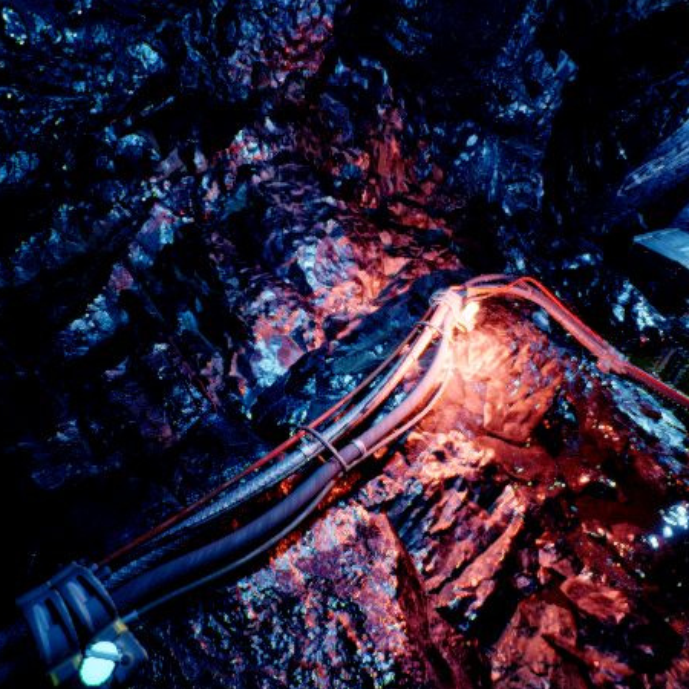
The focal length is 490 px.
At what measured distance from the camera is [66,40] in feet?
8.28

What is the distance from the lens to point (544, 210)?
6860 mm

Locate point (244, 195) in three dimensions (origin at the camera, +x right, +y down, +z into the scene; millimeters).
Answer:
(-699, -1050, 3374)

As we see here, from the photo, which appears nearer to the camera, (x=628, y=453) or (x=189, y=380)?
(x=189, y=380)

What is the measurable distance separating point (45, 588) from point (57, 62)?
99.8 inches

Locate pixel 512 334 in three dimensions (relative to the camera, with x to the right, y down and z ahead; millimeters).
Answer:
(1366, -89, 3950)

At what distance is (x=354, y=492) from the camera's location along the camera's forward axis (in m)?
2.59

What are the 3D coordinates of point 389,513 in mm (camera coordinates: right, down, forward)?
(236, 863, 2597)

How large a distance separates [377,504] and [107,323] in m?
1.76

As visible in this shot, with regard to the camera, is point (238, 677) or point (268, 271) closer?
point (238, 677)

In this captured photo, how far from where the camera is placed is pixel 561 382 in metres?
3.98

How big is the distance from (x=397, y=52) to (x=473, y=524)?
12.8ft

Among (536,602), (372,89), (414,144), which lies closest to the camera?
(536,602)

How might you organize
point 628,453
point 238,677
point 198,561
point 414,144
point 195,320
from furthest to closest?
1. point 414,144
2. point 628,453
3. point 195,320
4. point 198,561
5. point 238,677

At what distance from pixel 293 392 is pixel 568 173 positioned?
5.38m

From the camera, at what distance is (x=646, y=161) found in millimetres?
6017

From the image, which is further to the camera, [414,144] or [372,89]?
[414,144]

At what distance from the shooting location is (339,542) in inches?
90.2

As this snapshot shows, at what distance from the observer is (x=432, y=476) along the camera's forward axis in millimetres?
2765

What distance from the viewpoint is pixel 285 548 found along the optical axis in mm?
2150

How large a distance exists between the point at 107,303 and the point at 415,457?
195 cm

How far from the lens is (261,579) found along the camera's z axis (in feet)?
6.56

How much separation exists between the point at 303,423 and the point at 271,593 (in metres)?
0.95
